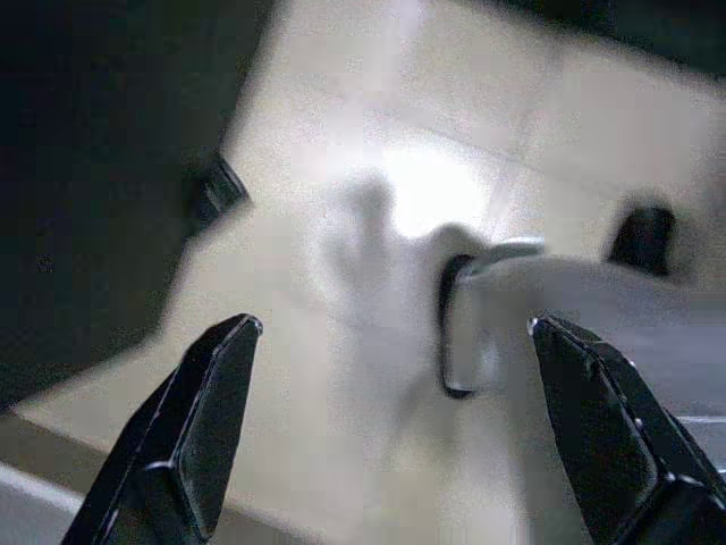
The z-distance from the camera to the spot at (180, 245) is 22.3 in.
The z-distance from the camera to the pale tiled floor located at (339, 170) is 24.3 in.
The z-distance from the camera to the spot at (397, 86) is 23.7 in.
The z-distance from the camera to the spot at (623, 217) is 23.4 in.
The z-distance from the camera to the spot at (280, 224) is 24.8 in.
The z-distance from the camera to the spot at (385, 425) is 25.5 in.
